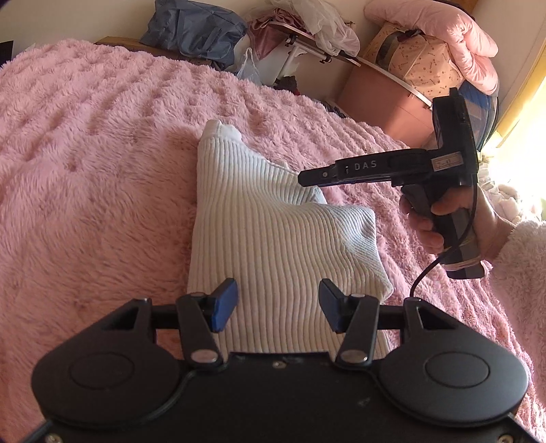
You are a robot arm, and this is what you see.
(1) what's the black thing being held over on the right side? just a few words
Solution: a handheld gripper device
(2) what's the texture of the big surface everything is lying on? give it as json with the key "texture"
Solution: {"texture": "fluffy, bumpy"}
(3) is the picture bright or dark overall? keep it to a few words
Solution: bright and evenly lit
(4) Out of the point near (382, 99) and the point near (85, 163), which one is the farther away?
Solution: the point near (382, 99)
